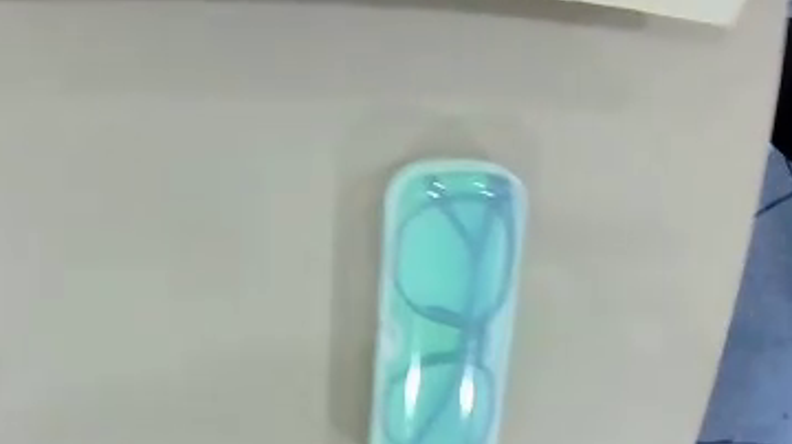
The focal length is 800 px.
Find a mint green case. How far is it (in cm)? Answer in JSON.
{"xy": [454, 212], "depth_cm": 32.5}
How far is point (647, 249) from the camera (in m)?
0.36
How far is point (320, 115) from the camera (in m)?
0.32
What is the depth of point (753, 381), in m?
1.53
